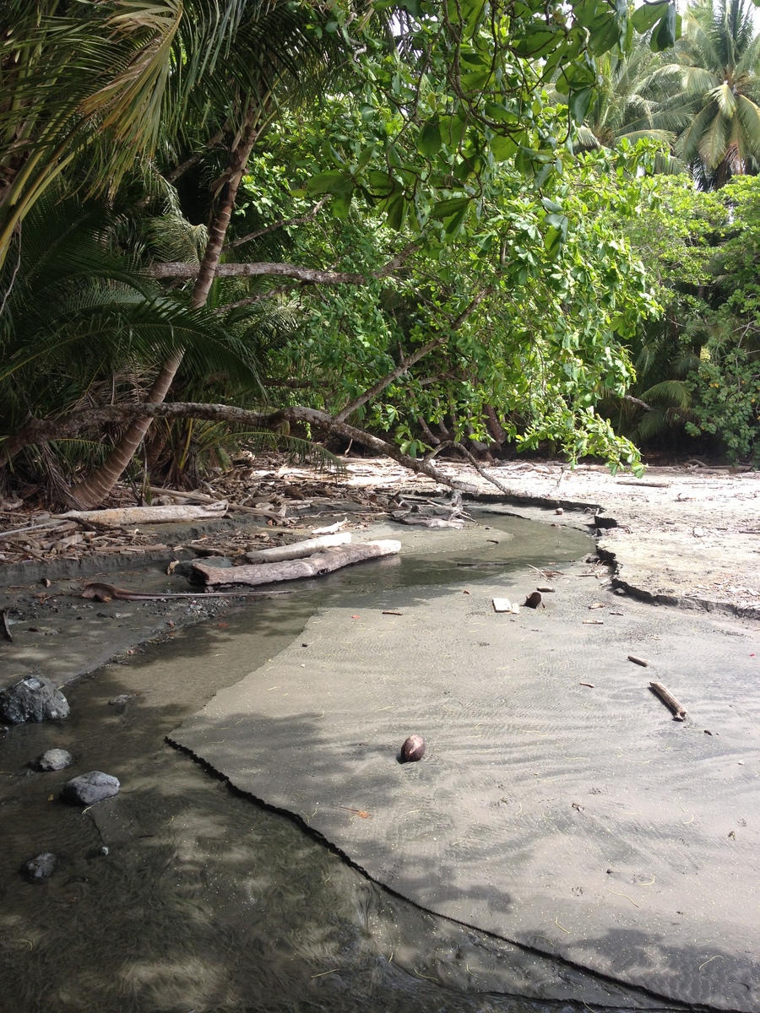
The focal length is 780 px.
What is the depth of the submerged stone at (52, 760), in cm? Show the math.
Edges: (31, 765), (72, 757)
Actual size ≈ 20.3 cm
Apparent size = √((72 − 31)² + (765 − 757)²) = 42 px
Distance from the camera = focal length × actual size / apparent size = 780 × 20.3 / 42 = 377.0 cm
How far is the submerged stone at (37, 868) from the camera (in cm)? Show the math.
Edges: (24, 876), (56, 856)
Actual size ≈ 14.2 cm
Apparent size = √((56 − 24)² + (876 − 856)²) = 38 px
Distance from the camera = focal length × actual size / apparent size = 780 × 14.2 / 38 = 291.5 cm
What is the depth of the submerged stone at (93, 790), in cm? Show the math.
Edges: (62, 798), (116, 777)
Actual size ≈ 25.7 cm
Apparent size = √((116 − 62)² + (798 − 777)²) = 58 px
Distance from the camera = focal length × actual size / apparent size = 780 × 25.7 / 58 = 345.6 cm
